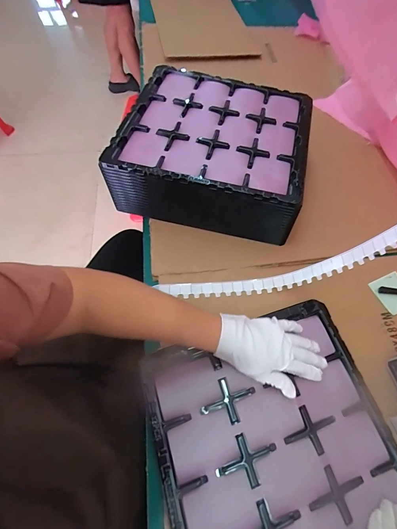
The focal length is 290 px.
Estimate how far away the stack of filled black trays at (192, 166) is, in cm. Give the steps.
Edges: (102, 152), (303, 194)
True span ≈ 46.8 cm
Apparent span = √((303 − 102)² + (194 − 152)²) = 205 px
Depth = focal length × true span ÷ apparent span = 290 × 46.8 ÷ 205 = 66.2 cm
